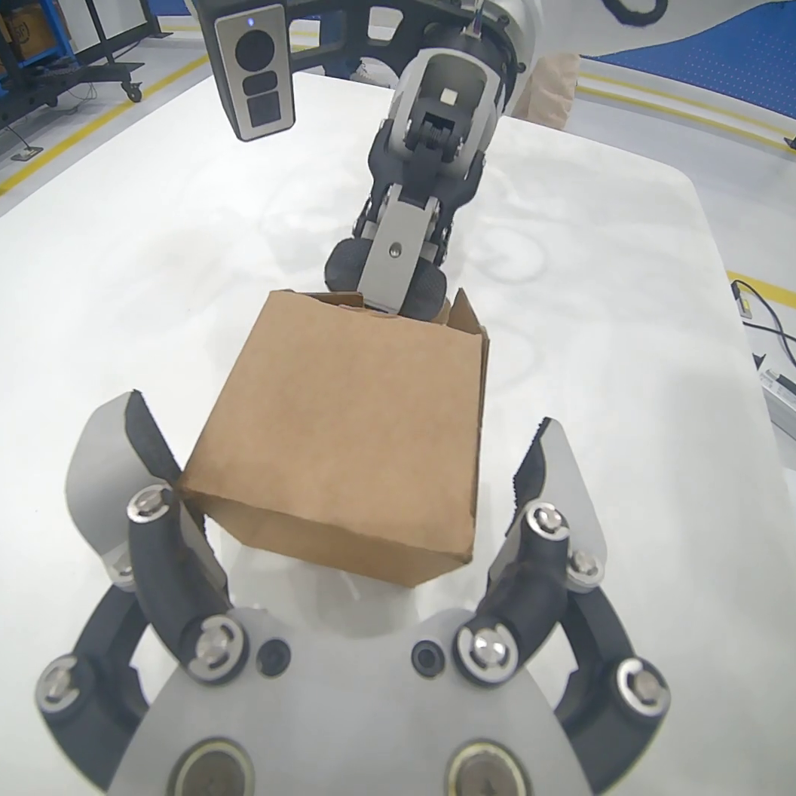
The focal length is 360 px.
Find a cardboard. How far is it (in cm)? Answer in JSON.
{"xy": [335, 451], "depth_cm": 10.3}
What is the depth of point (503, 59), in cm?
16.8
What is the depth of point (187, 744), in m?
0.048
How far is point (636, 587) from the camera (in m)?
0.165
